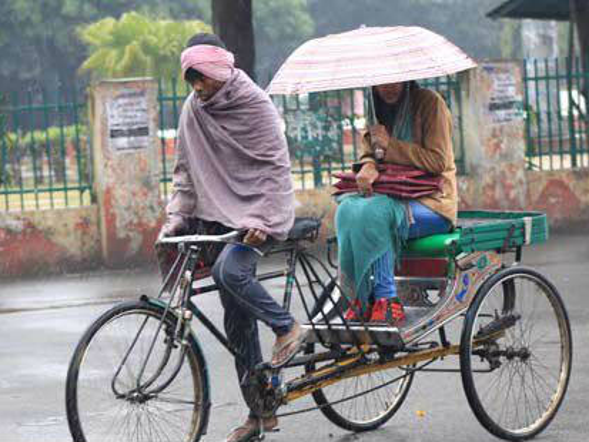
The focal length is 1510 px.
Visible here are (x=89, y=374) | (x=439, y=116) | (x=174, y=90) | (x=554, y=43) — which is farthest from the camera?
(x=554, y=43)

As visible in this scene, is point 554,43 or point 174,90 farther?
point 554,43

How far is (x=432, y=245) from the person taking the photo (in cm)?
629

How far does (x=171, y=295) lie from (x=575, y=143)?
428 inches

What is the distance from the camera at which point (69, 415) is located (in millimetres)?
5357

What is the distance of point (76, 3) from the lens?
6509 centimetres

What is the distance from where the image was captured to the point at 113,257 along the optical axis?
1367 centimetres

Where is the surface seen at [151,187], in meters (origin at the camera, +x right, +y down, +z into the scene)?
(-1.30, -0.31, 13.75)

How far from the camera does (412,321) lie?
244 inches

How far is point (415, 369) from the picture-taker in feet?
20.5

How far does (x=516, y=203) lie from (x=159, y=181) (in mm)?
3797

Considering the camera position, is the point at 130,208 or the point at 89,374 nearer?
the point at 89,374

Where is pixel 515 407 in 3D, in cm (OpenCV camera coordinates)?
(94, 79, 643)

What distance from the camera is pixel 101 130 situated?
1354 centimetres

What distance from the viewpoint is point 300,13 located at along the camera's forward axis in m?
72.6

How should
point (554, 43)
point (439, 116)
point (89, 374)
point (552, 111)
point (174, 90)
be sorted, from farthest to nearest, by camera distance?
point (554, 43) → point (552, 111) → point (174, 90) → point (439, 116) → point (89, 374)

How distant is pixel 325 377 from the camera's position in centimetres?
593

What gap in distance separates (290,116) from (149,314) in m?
9.12

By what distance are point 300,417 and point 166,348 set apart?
1510 millimetres

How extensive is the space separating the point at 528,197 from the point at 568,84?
1.28 metres

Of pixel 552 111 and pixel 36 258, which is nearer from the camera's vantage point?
pixel 36 258

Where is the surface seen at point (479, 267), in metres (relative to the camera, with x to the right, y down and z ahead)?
(0.78, 0.19, 6.36)

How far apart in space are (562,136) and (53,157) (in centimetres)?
534
